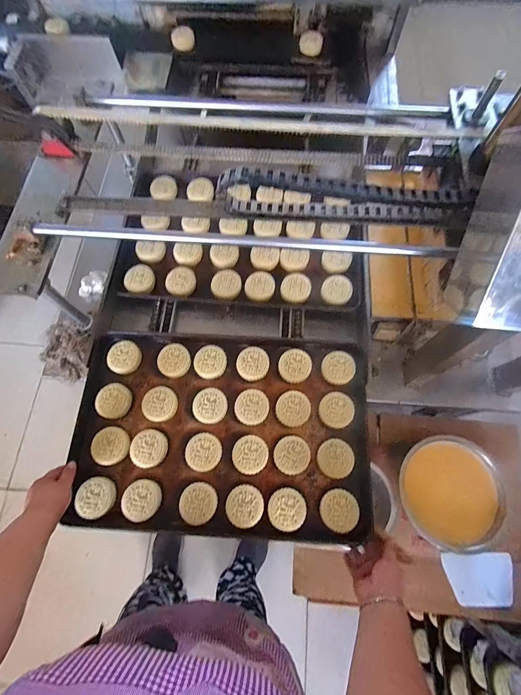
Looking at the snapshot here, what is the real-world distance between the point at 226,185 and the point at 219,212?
0.064m

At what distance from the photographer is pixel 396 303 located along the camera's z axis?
73.8cm

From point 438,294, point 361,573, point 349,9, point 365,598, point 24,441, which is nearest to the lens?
point 365,598

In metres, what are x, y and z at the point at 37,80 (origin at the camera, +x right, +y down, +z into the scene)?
(-0.794, -0.951, 1.148)

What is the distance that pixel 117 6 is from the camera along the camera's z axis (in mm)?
1107

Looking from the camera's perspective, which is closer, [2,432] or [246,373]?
[246,373]

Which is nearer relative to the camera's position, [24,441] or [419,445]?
[419,445]

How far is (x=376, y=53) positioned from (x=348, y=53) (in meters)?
0.127

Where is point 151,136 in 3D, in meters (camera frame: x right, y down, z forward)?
(-0.322, -0.623, 0.951)

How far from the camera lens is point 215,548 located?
1265mm

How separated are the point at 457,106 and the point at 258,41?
2.574ft

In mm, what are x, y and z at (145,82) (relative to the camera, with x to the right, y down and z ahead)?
(-404, -930, 1128)

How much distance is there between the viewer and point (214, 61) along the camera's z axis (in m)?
1.088

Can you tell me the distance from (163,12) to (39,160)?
0.897m

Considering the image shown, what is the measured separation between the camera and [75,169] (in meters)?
0.685

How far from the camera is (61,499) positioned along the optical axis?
54.5 cm

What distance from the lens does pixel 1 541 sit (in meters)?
0.427

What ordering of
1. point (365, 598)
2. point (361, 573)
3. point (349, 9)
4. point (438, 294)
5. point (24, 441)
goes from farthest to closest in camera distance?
point (24, 441) → point (349, 9) → point (438, 294) → point (361, 573) → point (365, 598)

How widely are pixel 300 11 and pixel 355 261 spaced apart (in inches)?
35.66

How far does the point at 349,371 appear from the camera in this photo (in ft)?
2.292

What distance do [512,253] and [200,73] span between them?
3.926 feet

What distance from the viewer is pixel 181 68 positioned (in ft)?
3.529

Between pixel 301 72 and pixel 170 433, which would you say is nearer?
pixel 170 433
